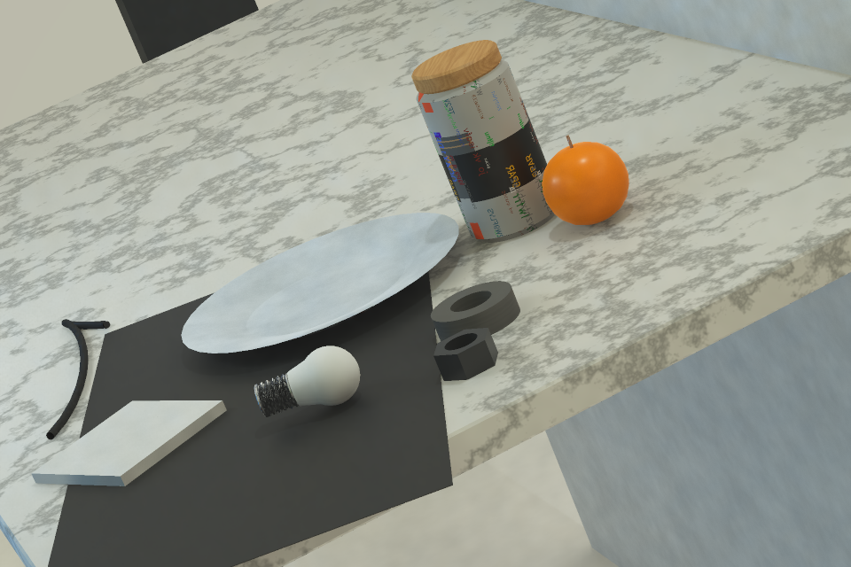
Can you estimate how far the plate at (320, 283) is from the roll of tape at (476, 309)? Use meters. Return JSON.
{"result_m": 0.28}
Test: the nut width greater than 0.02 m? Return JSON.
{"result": true}
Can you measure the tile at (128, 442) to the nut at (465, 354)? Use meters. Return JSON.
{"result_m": 0.28}
